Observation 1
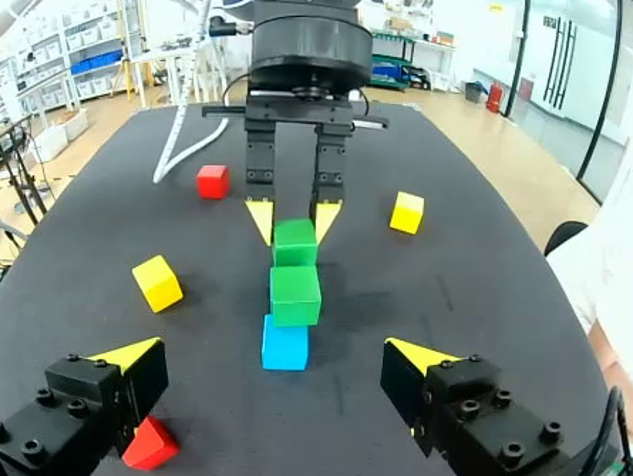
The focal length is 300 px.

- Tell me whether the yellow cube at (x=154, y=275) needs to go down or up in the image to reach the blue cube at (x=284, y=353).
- down
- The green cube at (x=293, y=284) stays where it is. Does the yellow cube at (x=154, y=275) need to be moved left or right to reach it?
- right
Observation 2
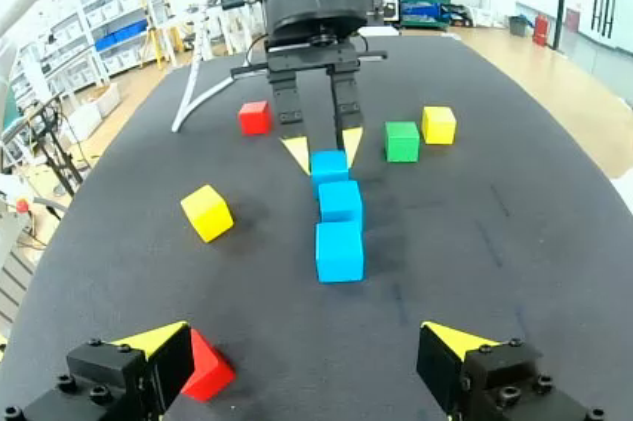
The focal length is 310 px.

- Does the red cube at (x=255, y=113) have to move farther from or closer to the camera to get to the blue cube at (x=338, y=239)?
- closer
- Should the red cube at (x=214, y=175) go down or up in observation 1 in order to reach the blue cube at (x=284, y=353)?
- down
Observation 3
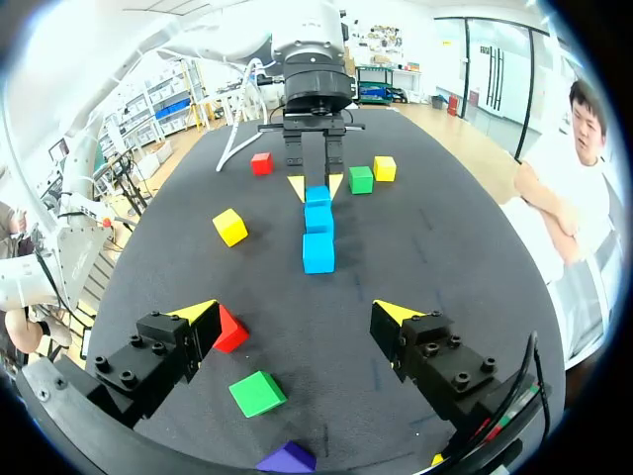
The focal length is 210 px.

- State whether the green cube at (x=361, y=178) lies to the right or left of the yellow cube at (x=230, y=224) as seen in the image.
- right
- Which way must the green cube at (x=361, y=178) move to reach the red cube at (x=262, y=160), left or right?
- left
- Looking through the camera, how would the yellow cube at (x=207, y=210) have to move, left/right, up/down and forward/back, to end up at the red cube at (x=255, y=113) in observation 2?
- right: 17 mm / up: 114 mm / forward: 105 mm
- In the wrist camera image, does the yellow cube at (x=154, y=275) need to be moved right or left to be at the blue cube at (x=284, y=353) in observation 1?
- right
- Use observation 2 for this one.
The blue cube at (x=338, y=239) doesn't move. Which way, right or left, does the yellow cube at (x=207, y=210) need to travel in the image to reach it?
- right
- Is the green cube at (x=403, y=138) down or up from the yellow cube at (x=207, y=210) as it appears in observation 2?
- up
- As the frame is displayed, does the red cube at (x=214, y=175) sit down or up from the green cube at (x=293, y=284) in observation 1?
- up
